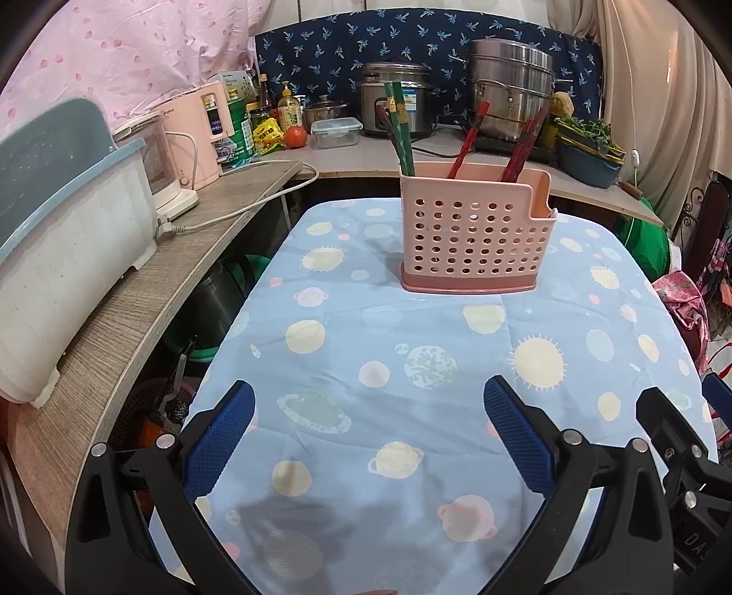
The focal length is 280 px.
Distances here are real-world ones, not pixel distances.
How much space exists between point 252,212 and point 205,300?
21.4cm

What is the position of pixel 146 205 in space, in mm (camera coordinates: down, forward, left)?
(-130, 293, 314)

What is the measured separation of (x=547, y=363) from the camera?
0.249 m

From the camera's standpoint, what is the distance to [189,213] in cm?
43.8

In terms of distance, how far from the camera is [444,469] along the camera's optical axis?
19.3 centimetres

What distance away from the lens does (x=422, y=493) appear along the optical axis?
0.590 ft

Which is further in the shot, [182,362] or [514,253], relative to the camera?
[182,362]

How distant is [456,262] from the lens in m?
0.310

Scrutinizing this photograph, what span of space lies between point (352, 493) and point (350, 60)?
1.259m

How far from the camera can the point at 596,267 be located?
0.353 m

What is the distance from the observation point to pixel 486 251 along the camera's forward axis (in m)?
0.297

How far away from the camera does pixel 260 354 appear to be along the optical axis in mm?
291

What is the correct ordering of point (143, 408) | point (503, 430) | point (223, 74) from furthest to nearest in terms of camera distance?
point (223, 74) > point (143, 408) > point (503, 430)

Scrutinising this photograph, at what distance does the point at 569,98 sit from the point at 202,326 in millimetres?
1265

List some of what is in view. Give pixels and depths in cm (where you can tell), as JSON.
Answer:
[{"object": "white dish box", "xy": [59, 256]}, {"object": "table", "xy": [411, 357], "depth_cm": 27.7}, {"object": "pink perforated utensil holder", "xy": [473, 231], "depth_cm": 28.0}, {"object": "wooden counter", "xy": [137, 293], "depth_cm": 27.9}]

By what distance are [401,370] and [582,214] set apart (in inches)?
28.66

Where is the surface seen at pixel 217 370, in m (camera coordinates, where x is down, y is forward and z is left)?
(0.082, 0.277, 0.169)

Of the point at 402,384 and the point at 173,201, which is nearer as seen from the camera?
the point at 402,384
